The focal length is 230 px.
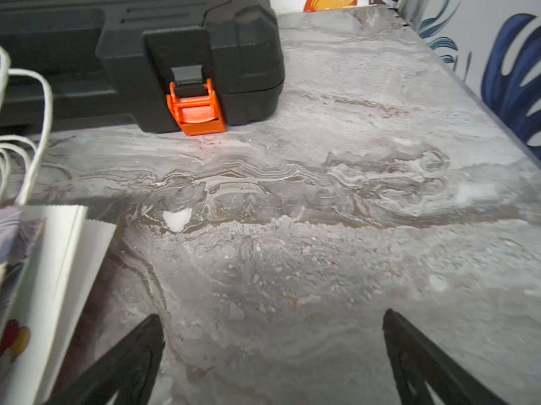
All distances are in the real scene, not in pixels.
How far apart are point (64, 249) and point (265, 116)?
17.1 cm

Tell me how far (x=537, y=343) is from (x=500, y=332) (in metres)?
0.018

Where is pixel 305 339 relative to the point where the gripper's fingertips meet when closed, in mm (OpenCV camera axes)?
(17, 24, 34)

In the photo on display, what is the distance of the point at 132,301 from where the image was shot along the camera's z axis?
14.3 cm

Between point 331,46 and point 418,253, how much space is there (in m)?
0.279

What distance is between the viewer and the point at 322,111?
0.768 ft

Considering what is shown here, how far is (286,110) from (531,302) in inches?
8.98

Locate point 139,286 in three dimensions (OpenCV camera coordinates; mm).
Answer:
(-84, 50, 148)

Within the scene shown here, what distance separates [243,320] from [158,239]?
0.081m

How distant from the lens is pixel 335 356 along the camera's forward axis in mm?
126

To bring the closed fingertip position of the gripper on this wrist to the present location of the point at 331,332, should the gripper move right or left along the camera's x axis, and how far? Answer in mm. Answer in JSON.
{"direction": "right", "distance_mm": 33}

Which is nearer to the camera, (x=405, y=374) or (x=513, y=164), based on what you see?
(x=405, y=374)

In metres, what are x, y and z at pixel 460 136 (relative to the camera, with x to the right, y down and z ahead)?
(0.182, -0.059, 0.211)

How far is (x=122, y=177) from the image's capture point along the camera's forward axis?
0.638ft

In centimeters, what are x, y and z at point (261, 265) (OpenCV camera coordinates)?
(-0.6, 3.9, 15.3)

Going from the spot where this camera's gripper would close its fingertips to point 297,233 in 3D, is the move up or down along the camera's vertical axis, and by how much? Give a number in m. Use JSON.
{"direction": "up", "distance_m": 0.028}

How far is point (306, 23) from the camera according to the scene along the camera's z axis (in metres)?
0.343

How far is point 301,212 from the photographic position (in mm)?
173

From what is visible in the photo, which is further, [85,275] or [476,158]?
[476,158]

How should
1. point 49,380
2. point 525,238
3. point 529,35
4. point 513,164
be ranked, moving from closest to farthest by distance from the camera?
point 49,380 < point 525,238 < point 513,164 < point 529,35

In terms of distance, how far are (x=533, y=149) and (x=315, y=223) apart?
25.3cm

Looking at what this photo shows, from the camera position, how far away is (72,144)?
0.709ft

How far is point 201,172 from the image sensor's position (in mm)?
195

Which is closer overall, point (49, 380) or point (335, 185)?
point (49, 380)

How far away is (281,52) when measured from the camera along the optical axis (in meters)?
0.180

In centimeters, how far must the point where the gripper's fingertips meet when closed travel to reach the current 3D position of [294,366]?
4.5

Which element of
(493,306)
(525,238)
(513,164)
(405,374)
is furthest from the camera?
(513,164)
